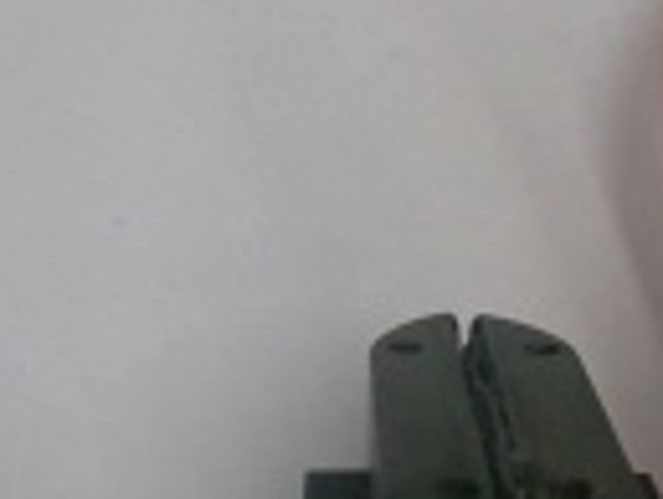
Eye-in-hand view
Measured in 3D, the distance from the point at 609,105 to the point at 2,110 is 2.7 in.
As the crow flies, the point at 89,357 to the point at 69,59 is 1.5 in.
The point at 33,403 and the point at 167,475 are 0.6 in apart.
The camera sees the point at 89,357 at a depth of 4.6 in.
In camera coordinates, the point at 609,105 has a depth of 5.1 in.
